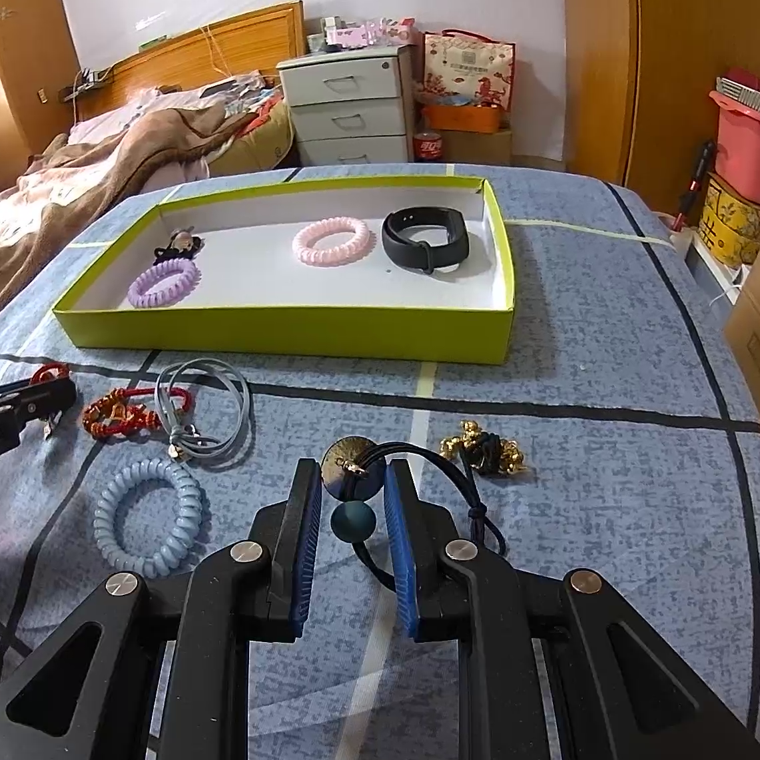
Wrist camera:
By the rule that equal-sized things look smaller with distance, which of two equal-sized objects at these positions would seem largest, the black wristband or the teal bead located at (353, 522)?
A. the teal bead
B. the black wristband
A
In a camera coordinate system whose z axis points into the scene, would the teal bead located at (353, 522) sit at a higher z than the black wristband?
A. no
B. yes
A
